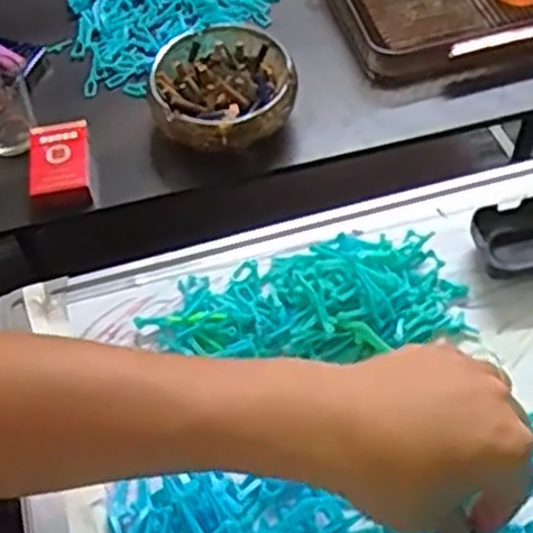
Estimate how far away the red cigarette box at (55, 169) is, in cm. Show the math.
Edges: (59, 123), (59, 207)
True size ≈ 8.1 cm
Size in the image = 207 − 123 = 84 px
Focal length ≈ 820 px
Distance from the camera = focal length × true size ÷ size in the image = 820 × 8.1 ÷ 84 = 79.1 cm
